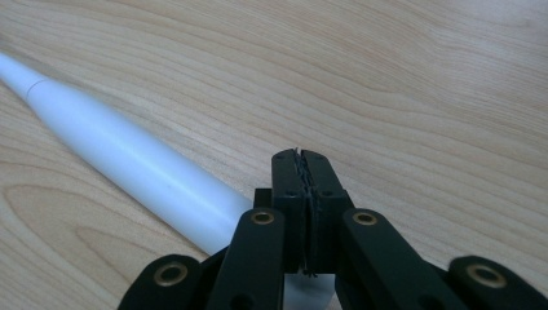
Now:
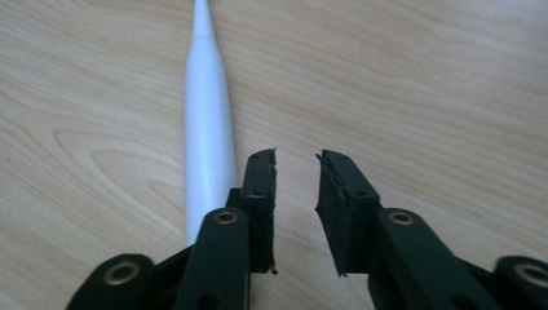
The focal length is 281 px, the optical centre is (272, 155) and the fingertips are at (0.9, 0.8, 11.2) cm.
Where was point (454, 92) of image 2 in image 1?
[454, 111]
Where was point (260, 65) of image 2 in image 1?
[223, 75]
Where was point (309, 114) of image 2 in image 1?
[279, 138]
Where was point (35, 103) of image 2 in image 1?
out of view
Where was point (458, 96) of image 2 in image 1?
[459, 115]
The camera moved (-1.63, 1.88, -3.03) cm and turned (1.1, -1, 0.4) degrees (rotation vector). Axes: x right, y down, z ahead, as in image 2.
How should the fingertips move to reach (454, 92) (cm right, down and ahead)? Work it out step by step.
Match in image 1: (454, 111)
Lens distortion: small
With the camera's turn undone = (454, 111) rotated by (-1.1, 1, -0.4) degrees = (460, 115)
Shift in y = 115 - 92 = 23 px
Pixels from centre = 115 - 155 = -40 px
Depth = (focal length * move down - pixels from centre * move ahead) / shift = (281 * 1.88 - (-40) * (-3.03)) / 23 = (528.28 - 121.2) / 23 = 407.08 / 23 = 17.7 cm
Right of the camera = (x - centre x) * depth / focal length = (454 - 272) * 17.7 / 281 = 11.5 cm
Down from the camera = (y - centre y) * depth / focal length = (92 - 155) * 17.7 / 281 = -4.0 cm
Offset = (right, down, depth) - fingertips = (11.5, -4.0, 17.7) - (0.9, 0.8, 11.2) = (10.6, -4.8, 6.5) cm
Is that point where the fingertips would close? no
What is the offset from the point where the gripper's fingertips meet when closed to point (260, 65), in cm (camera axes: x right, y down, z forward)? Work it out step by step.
Match in image 1: (223, 75)
Lens distortion: small
With the camera's turn undone = (223, 75) rotated by (-1.1, 1, -0.4) degrees = (228, 81)
Shift in x = 228 - 260 = -32 px
Pixels from centre = 228 - 272 = -44 px
Depth = (focal length * move right - pixels from centre * move ahead) / shift = (281 * (-1.63) - (-44) * (-3.03)) / (-32) = (-458.03 - 133.32) / (-32) = -591.35 / (-32) = 18.5 cm
Right of the camera = (x - centre x) * depth / focal length = (260 - 272) * 18.5 / 281 = -0.8 cm
Down from the camera = (y - centre y) * depth / focal length = (65 - 155) * 18.5 / 281 = -5.9 cm
Offset = (right, down, depth) - fingertips = (-0.8, -5.9, 18.5) - (0.9, 0.8, 11.2) = (-1.7, -6.7, 7.3) cm
Is that point where the fingertips would close? no
